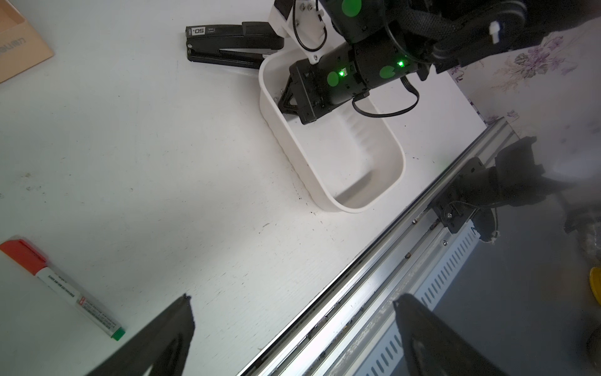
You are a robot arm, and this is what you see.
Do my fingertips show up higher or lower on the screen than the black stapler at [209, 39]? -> lower
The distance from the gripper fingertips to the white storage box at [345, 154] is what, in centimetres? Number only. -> 30.6
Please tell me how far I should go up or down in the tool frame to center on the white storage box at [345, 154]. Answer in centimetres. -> 3.4 down
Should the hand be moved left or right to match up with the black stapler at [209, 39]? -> left
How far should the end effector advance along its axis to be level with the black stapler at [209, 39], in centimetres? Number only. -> 30.6
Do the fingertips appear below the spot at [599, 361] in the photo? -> no
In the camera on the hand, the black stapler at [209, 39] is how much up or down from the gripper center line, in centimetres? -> 12.7 up
